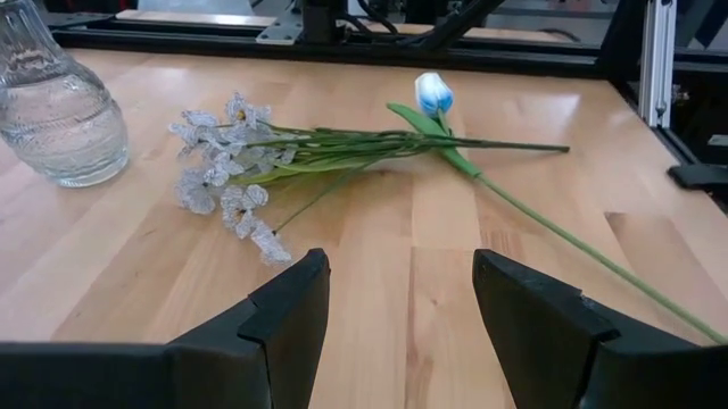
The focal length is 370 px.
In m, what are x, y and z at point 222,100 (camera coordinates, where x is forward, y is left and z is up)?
(0.403, 0.159, 0.119)

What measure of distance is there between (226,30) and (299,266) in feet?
1.787

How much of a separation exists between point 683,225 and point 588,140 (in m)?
0.116

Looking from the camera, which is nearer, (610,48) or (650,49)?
(650,49)

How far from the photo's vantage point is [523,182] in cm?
29.9

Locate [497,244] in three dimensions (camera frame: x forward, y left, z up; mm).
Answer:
(248, -88, -25)

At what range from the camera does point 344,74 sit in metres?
0.457

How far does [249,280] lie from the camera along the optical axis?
0.224 metres

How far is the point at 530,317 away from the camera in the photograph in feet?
0.248

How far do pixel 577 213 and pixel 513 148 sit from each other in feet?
0.279

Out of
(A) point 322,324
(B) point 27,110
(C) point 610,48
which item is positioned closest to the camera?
(A) point 322,324

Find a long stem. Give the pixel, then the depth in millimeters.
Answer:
[594, 256], 238 millimeters

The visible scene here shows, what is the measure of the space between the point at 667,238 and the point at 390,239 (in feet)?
0.636

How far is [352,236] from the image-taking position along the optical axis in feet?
0.826

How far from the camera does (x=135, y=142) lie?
13.26 inches

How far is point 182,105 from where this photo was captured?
0.393 metres

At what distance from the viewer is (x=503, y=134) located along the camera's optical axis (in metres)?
0.353

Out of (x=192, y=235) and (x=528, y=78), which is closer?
(x=192, y=235)

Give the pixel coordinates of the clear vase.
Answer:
(54, 110)
